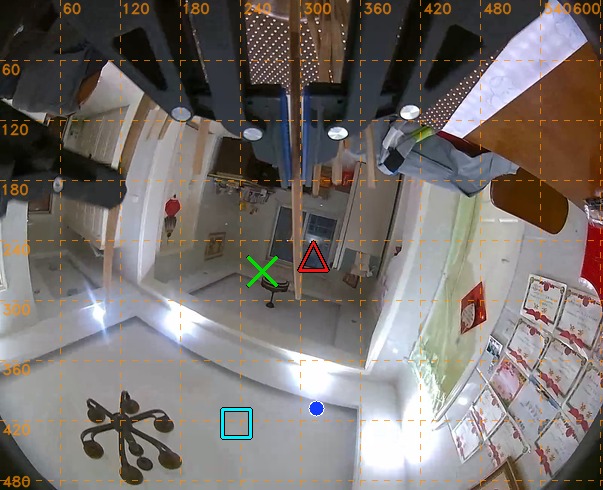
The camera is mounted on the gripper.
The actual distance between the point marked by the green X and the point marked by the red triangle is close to 1.1 meters.
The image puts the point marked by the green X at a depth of 5.0 meters.
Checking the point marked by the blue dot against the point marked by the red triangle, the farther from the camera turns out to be the point marked by the red triangle.
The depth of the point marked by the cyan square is 1.4 meters.
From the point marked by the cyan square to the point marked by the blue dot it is 0.8 meters.
